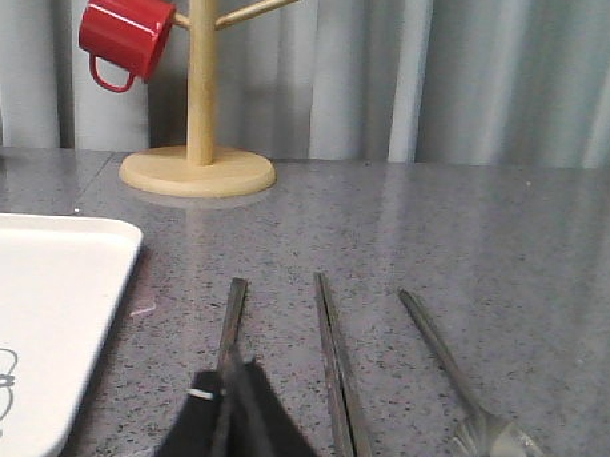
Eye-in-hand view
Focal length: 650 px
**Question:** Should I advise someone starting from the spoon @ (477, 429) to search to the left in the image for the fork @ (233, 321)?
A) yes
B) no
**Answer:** A

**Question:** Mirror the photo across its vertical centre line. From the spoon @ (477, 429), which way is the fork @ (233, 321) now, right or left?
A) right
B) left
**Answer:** A

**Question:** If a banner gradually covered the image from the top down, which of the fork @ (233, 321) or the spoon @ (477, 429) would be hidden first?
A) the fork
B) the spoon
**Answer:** A

